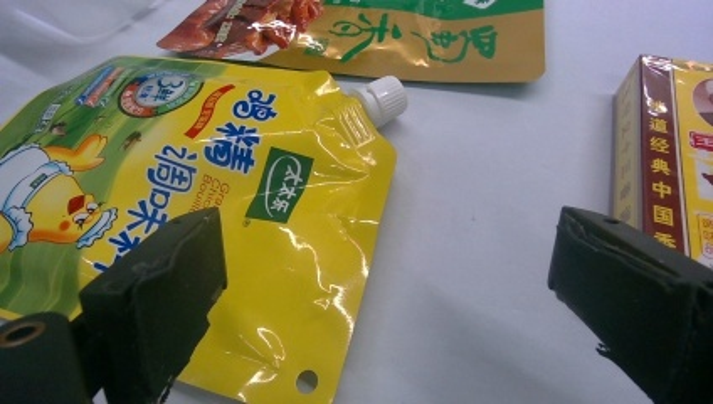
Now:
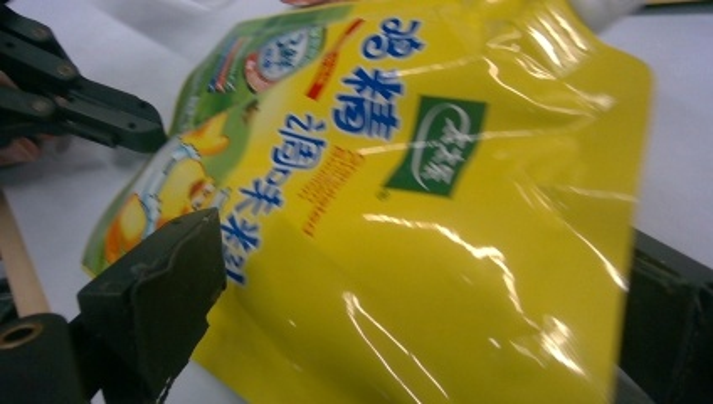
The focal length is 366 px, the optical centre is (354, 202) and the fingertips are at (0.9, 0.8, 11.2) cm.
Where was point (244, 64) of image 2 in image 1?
[121, 91]
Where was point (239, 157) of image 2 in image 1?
[114, 171]
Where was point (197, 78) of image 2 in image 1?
[62, 90]
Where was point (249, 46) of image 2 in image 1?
[127, 76]
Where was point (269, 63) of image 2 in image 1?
[146, 95]
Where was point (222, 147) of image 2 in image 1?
[97, 164]
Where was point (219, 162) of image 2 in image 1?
[93, 176]
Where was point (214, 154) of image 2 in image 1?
[87, 169]
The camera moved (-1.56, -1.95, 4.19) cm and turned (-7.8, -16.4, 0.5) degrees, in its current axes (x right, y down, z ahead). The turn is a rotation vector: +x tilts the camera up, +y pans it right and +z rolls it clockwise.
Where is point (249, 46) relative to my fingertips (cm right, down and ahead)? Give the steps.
In image 1: (127, 76)
Lens distortion: small
Corrected for the turn = (127, 76) rotated by (7.8, 16.4, -0.5) degrees = (244, 38)
Disparity in y = 38 - 46 = -8 px, too small to triangulate
Depth by eye ~ 15.8 cm
Right of the camera = (x - centre x) * depth / focal length = (249 - 354) * 15.8 / 366 = -4.5 cm
Down from the camera = (y - centre y) * depth / focal length = (46 - 202) * 15.8 / 366 = -6.7 cm
Offset = (right, down, depth) - fingertips = (-4.5, -6.7, 15.8) - (0.9, 0.8, 11.2) = (-5.4, -7.5, 4.6) cm
Between the fingers? no
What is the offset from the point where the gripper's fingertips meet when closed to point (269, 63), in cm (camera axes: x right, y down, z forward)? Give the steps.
In image 1: (146, 95)
Lens distortion: small, but the point shifts too little to triangulate reliably
Depth by eye ~ 14.5 cm
Right of the camera = (x - centre x) * depth / focal length = (269 - 354) * 14.5 / 366 = -3.4 cm
Down from the camera = (y - centre y) * depth / focal length = (63 - 202) * 14.5 / 366 = -5.5 cm
Offset = (right, down, depth) - fingertips = (-3.4, -5.5, 14.5) - (0.9, 0.8, 11.2) = (-4.3, -6.3, 3.3) cm
Between the fingers? no
